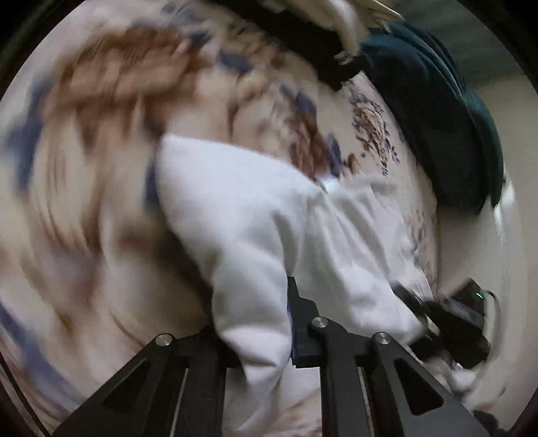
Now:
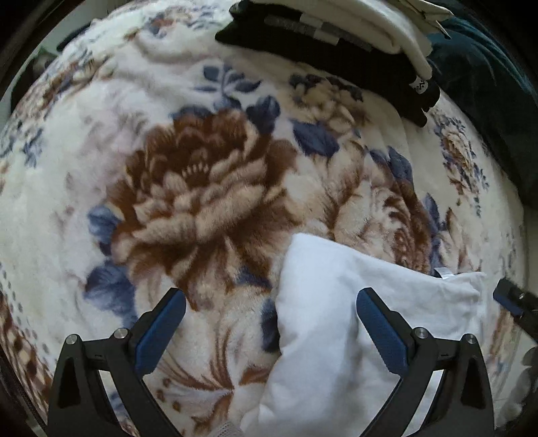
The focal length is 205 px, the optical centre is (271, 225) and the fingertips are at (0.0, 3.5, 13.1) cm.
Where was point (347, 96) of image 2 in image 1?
[274, 46]
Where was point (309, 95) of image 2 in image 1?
[241, 35]
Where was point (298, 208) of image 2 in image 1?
[202, 98]
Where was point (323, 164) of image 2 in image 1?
[235, 77]
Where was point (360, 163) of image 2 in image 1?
[265, 85]
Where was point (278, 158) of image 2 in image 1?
[198, 65]
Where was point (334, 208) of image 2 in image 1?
[235, 107]
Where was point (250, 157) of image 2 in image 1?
[176, 59]
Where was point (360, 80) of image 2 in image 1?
[290, 42]
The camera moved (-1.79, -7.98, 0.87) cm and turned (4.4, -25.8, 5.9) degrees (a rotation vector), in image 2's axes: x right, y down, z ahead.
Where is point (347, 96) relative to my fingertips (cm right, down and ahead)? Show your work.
Match in image 1: (274, 46)
Lens distortion: too large to triangulate
Depth ≈ 19.9 cm
Right of the camera ≈ 9.2 cm
Down from the camera ≈ -15.5 cm
From the fingertips = (right, down, depth) − fingertips = (9.2, -15.5, 19.9) − (0.0, 3.5, 13.1) = (9.2, -19.0, 6.8) cm
Is that point where the fingertips would close? no
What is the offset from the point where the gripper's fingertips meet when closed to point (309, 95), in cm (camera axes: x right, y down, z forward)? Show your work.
Match in image 1: (241, 35)
Lens distortion: too large to triangulate
Depth ≈ 18.5 cm
Right of the camera ≈ 4.1 cm
Down from the camera ≈ -13.9 cm
From the fingertips = (right, down, depth) − fingertips = (4.1, -13.9, 18.5) − (0.0, 3.5, 13.1) = (4.1, -17.4, 5.4) cm
Is that point where the fingertips would close? no
